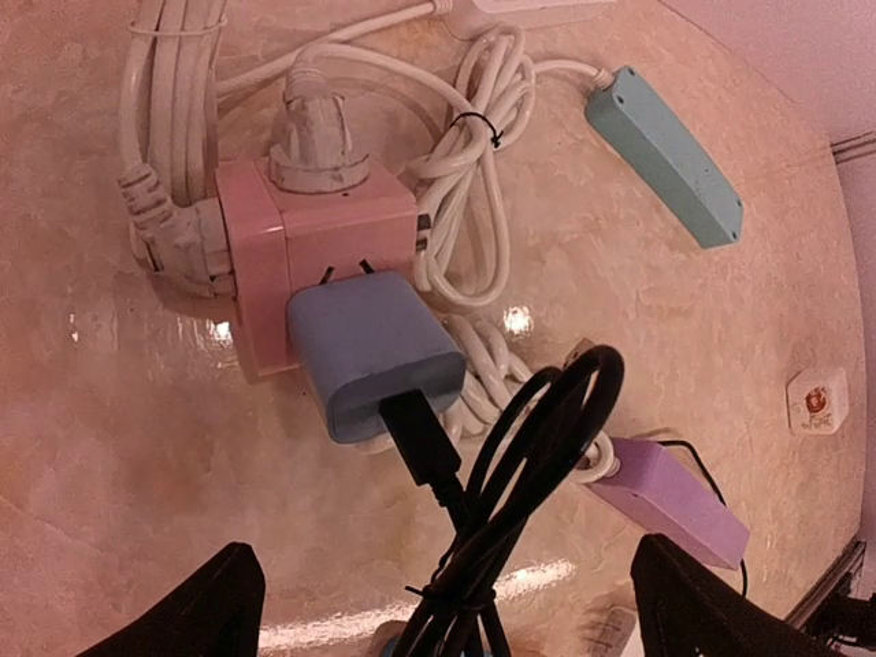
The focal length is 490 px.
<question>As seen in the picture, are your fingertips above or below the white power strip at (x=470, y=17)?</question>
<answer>below</answer>
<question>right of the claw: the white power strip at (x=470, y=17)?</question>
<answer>yep</answer>
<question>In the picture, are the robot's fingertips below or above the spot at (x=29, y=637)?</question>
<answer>above</answer>
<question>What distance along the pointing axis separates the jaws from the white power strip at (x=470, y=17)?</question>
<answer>approx. 9.4 inches</answer>
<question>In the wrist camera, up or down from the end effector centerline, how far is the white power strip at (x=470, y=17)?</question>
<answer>5.7 inches up</answer>
